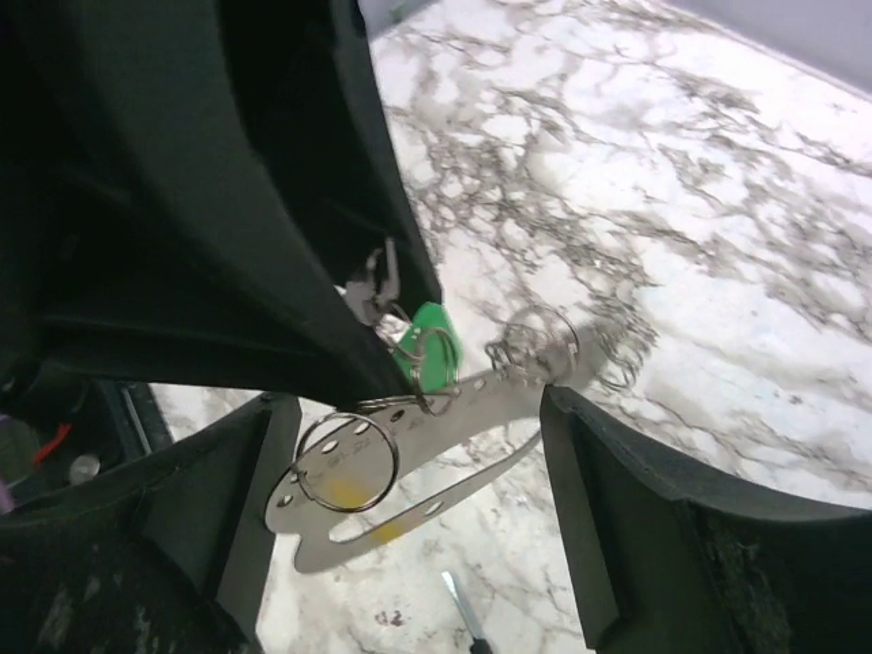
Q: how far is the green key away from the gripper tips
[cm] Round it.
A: 2 centimetres
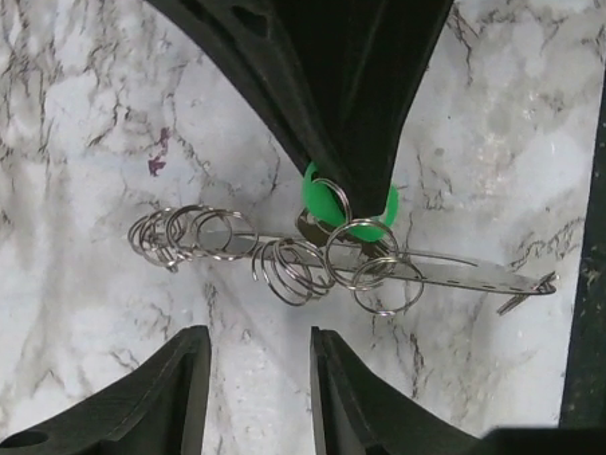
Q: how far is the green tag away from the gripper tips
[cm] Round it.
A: 5 centimetres
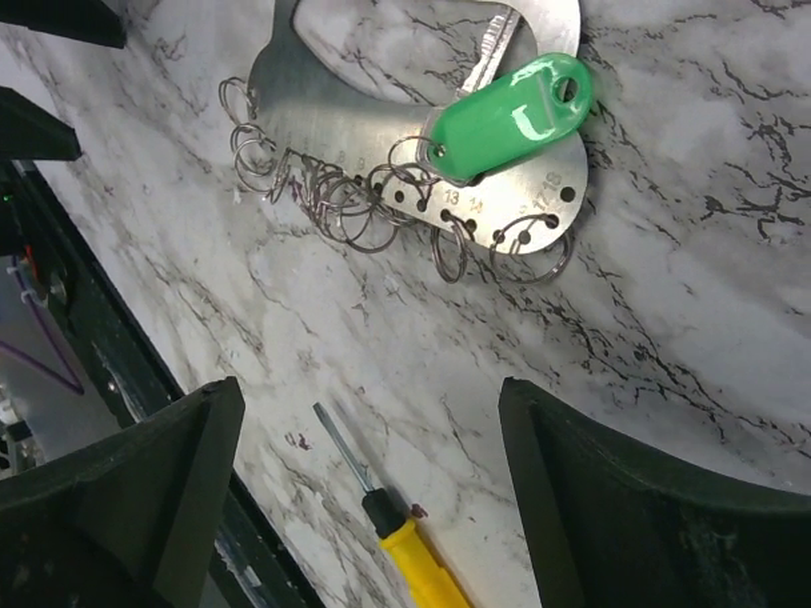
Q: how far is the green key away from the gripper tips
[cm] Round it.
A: 9 centimetres
